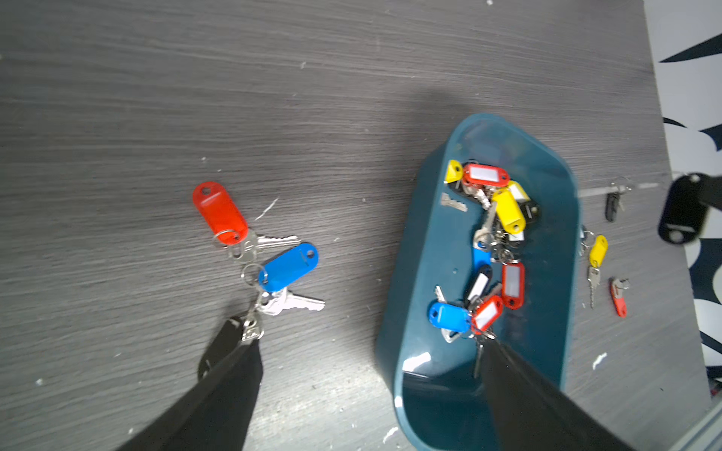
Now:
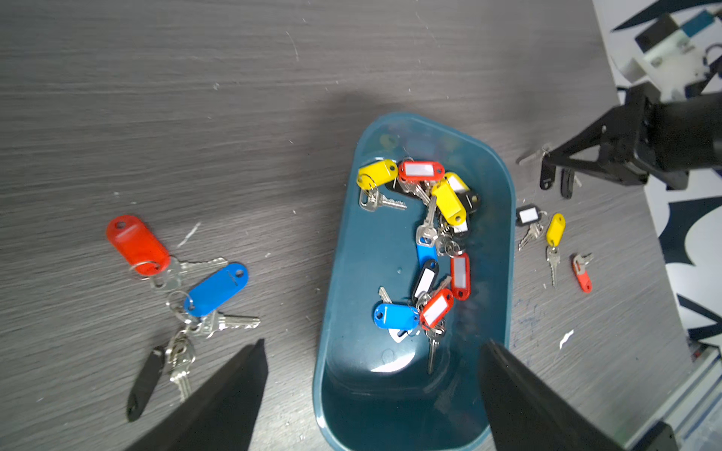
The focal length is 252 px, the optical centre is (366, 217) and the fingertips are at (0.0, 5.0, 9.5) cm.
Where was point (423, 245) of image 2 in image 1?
[479, 249]
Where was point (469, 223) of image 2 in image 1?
[525, 233]
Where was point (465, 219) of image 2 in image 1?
[523, 228]
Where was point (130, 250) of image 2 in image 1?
[213, 217]
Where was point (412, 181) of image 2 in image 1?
[475, 184]
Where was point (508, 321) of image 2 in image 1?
[568, 338]
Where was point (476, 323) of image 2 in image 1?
[521, 332]
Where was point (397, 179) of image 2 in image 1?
[460, 181]
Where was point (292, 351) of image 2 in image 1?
[351, 338]
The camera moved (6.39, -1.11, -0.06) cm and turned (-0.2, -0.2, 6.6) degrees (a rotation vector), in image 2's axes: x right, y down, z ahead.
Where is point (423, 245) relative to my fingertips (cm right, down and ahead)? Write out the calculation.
In image 1: (479, 249)
Lens distortion: small
With the camera's turn undone = (479, 249) rotated by (0.2, 0.2, -6.6) degrees = (483, 235)
Disparity in x = 483 - 423 = 60 px
Pixels from centre = 483 - 366 = 117 px
Depth = (focal length · move right - pixels from centre · move ahead) / disparity = (252 · 6.39 - 117 · (-0.06)) / 60 = (1610.28 - (-7.02)) / 60 = 1617.3 / 60 = 27.0 cm
Right of the camera ≈ 6.1 cm
Down from the camera ≈ 2.8 cm
Offset = (right, down, depth) - fingertips = (6.1, 2.8, 27.0) - (0.0, 5.0, 9.5) = (6.1, -2.2, 17.5) cm
Between the fingers? no
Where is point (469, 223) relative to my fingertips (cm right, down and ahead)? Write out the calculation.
In image 1: (525, 233)
Lens distortion: small
With the camera's turn undone = (525, 233) rotated by (0.2, 0.2, -6.6) degrees = (527, 214)
Disparity in x = 527 - 469 = 58 px
Pixels from centre = 527 - 366 = 161 px
Depth = (focal length · move right - pixels from centre · move ahead) / disparity = (252 · 6.39 - 161 · (-0.06)) / 58 = (1610.28 - (-9.66)) / 58 = 1619.94 / 58 = 27.9 cm
Right of the camera = (x - centre x) · depth / focal length = (469 - 366) · 27.9 / 252 = 11.4 cm
Down from the camera = (y - centre y) · depth / focal length = (223 - 217) · 27.9 / 252 = 0.7 cm
Offset = (right, down, depth) - fingertips = (11.4, 0.7, 27.9) - (0.0, 5.0, 9.5) = (11.4, -4.3, 18.4) cm
Between the fingers? no
